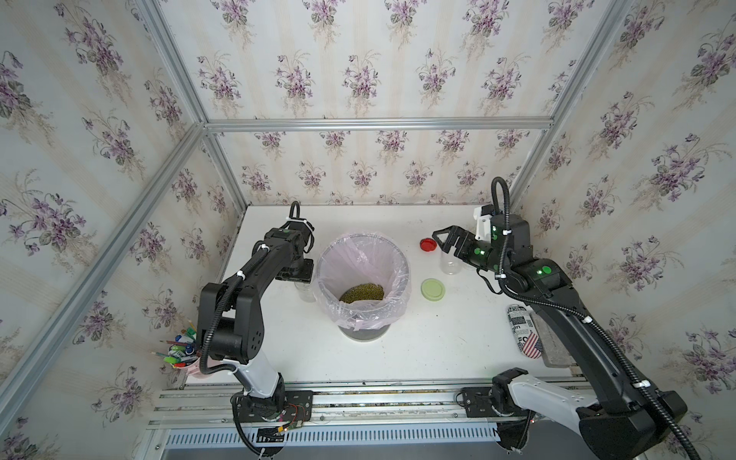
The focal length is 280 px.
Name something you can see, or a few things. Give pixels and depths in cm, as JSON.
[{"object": "mesh bin with pink bag", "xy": [362, 284], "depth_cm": 95.2}]
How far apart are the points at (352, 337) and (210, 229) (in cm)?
63.8
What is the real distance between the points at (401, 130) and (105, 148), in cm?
83.2
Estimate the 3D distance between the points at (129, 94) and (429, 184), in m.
0.997
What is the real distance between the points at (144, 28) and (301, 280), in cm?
76.9
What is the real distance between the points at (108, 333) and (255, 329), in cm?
41.7
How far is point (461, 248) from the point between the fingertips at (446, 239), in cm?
10.9
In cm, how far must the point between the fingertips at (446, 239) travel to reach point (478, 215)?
11.1
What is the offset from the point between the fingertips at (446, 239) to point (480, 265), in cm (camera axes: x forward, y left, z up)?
-12.5, -4.2, -5.4
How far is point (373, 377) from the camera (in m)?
0.790
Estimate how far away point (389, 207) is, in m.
1.274
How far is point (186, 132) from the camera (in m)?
0.883
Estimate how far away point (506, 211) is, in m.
0.511
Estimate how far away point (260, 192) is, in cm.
121.4
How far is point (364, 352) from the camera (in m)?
0.843
